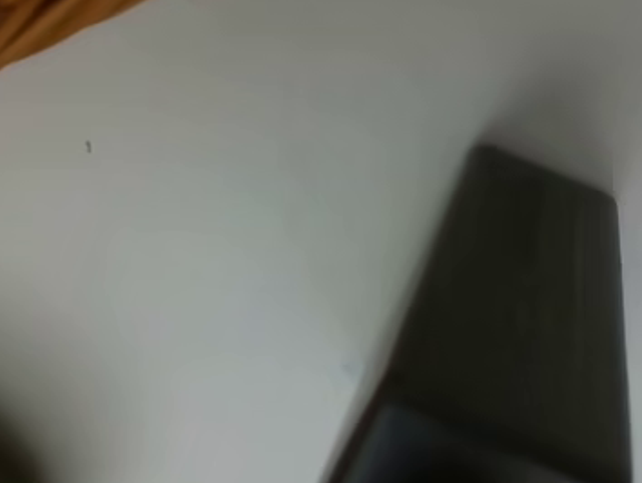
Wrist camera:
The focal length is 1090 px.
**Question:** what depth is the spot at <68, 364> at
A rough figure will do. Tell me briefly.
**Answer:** That's 28 centimetres.

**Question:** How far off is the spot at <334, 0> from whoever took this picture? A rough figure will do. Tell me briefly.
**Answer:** Somewhere near 23 centimetres.

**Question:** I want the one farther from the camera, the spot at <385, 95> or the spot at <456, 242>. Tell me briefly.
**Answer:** It would be the spot at <385, 95>.

